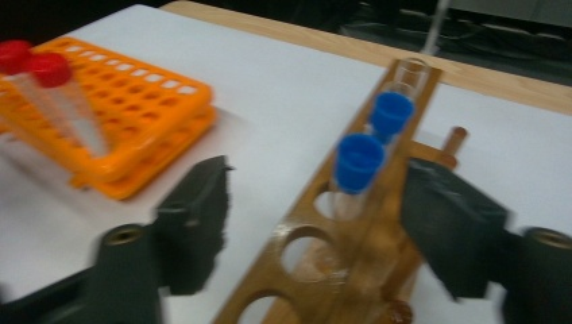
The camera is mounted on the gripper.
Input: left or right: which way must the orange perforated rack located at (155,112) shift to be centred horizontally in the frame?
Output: Right.
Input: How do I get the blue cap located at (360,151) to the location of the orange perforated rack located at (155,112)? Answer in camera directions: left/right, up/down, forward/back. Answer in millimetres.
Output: 134 mm left, 38 mm up, 149 mm forward.
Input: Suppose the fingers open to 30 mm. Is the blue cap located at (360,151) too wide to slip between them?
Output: No.
